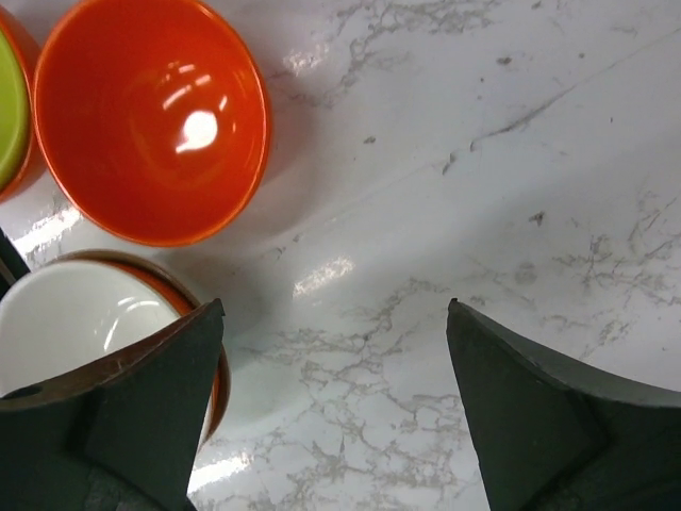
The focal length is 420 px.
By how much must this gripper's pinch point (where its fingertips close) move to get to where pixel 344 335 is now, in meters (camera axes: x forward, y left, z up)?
(0.109, -0.005, -0.029)

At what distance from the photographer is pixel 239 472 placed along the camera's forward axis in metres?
0.295

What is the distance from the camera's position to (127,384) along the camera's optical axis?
84 millimetres

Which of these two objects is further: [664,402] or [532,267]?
[532,267]

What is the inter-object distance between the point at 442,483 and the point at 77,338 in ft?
0.806

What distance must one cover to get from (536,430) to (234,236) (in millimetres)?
202

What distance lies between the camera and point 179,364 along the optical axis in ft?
0.363

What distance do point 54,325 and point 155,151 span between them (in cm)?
10.7

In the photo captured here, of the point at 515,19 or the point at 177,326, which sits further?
the point at 515,19

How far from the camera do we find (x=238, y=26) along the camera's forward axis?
0.727 ft

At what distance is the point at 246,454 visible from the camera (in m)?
0.290

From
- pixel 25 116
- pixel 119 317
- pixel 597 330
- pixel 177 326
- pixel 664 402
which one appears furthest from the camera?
pixel 119 317

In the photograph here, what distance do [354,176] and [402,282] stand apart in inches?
2.67

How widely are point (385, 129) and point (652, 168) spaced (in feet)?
0.459

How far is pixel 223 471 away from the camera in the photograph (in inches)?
11.69

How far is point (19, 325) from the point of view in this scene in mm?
204

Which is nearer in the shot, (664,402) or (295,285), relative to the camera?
(664,402)

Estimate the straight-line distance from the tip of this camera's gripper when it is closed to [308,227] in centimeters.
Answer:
10.3

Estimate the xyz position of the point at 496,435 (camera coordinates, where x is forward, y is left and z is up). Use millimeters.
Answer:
(105, -40, -46)

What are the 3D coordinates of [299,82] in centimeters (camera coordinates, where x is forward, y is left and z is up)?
(22.5, 2.1, 9.4)

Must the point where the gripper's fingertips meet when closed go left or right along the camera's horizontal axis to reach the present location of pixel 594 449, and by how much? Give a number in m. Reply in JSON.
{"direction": "right", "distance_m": 0.042}

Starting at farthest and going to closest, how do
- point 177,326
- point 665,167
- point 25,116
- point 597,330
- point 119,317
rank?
1. point 119,317
2. point 597,330
3. point 665,167
4. point 25,116
5. point 177,326

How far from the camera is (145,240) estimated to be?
19.7 centimetres

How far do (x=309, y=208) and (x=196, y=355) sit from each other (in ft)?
0.437

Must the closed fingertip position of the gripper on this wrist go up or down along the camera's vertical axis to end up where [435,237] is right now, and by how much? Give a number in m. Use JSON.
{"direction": "up", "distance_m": 0.031}

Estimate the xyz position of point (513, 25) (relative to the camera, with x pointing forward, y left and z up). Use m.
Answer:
(0.205, -0.087, 0.115)

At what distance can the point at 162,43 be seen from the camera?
0.634ft
